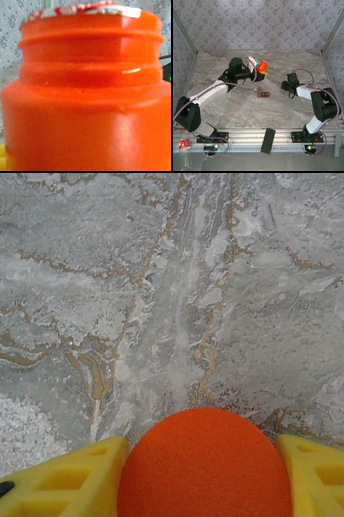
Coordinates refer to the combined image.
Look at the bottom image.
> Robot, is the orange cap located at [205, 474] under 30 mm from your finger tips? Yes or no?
yes
